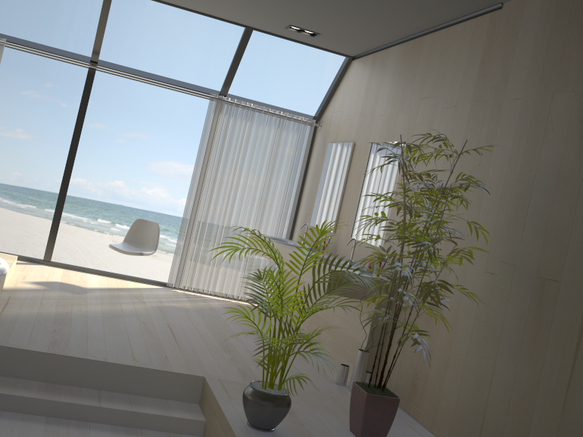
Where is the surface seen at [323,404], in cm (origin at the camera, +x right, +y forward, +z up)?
(20, 427, -115)

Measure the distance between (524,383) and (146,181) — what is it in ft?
47.2

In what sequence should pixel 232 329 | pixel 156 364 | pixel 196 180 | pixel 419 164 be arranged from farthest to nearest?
pixel 196 180 → pixel 232 329 → pixel 419 164 → pixel 156 364

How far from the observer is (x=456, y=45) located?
484 centimetres

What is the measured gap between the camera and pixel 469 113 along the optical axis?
14.8 feet

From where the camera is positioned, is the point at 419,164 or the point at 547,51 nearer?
the point at 547,51

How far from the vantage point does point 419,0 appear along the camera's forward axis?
4654mm

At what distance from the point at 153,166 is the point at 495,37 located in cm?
1347

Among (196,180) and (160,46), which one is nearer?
(196,180)

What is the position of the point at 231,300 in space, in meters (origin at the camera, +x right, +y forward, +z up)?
(-0.65, 7.26, -0.87)

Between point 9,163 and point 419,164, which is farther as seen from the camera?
point 9,163

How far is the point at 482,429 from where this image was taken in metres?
3.77

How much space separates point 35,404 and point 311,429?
1.51 meters

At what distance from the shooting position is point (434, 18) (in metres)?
4.99

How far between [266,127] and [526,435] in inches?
177

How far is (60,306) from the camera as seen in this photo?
513cm

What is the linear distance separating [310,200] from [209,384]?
3356mm

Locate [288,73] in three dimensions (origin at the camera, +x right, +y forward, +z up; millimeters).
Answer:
(-69, 17231, 3779)

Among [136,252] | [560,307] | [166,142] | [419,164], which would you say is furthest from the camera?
[166,142]

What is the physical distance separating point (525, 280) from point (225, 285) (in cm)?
405

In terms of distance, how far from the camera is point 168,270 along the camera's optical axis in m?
17.2

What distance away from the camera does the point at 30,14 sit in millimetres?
15565

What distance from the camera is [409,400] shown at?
4.52 m
